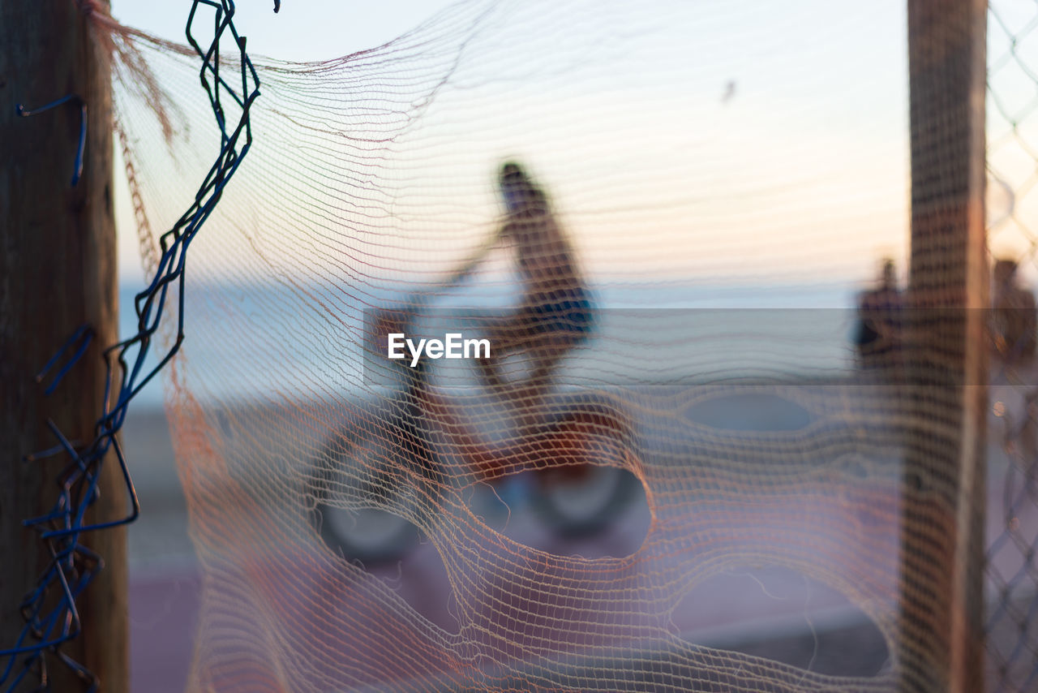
1. Is the width of the bicycle wheel at column 364, row 499 above 0.48 m? True or false?
True
2. So how long's the bicycle at column 414, row 471? Round it.
Best guess, 1.5 m.
